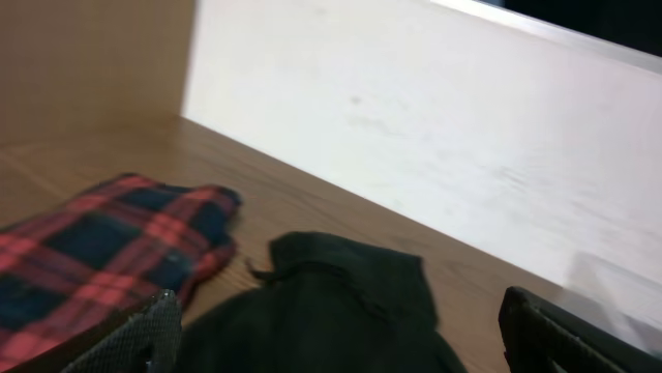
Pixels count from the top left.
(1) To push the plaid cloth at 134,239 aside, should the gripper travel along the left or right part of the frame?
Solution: Left
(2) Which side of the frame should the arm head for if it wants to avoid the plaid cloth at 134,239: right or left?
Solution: Right
